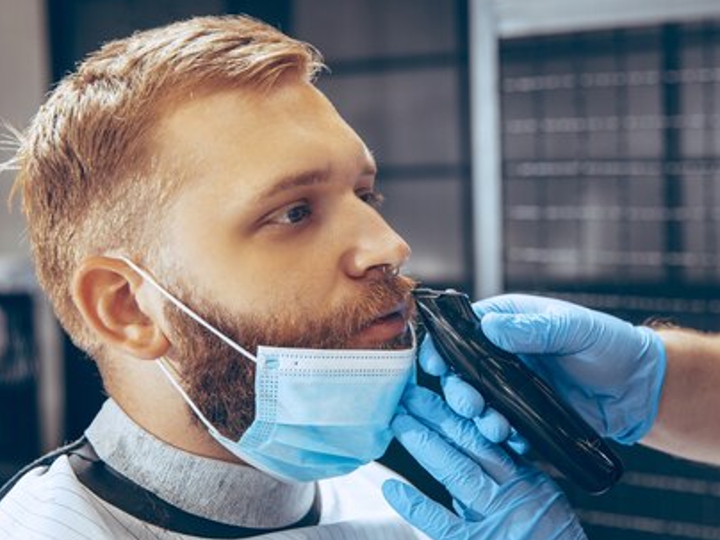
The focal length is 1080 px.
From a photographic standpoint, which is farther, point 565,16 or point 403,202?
point 403,202

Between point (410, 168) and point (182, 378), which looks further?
point (410, 168)

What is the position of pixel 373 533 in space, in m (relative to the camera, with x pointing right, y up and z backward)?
(0.02, -0.35, -1.43)

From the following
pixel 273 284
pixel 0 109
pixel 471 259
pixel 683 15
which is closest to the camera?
pixel 273 284

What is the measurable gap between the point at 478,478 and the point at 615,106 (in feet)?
10.2

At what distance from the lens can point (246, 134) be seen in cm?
122

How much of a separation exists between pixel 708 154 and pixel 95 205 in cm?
296

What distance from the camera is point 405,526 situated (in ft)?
4.84

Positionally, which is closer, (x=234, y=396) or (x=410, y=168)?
(x=234, y=396)

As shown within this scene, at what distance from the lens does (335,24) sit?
4493mm

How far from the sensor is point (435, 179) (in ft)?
14.4

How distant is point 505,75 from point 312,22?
1327 mm

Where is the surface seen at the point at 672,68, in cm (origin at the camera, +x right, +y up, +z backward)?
(104, 67, -355)

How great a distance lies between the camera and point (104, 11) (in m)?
4.63

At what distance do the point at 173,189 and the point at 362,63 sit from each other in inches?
132

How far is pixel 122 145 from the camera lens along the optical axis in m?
1.23

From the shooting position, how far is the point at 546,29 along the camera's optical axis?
2.76 metres

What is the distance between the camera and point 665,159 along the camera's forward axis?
3252mm

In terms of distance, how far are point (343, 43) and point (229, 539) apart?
11.4 feet

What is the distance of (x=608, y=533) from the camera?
331 centimetres

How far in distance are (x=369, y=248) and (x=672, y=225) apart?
110 inches

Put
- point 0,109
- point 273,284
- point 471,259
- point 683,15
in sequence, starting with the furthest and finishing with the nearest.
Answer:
point 0,109 > point 471,259 > point 683,15 > point 273,284

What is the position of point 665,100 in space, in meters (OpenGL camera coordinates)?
(1.09, 0.60, -3.81)
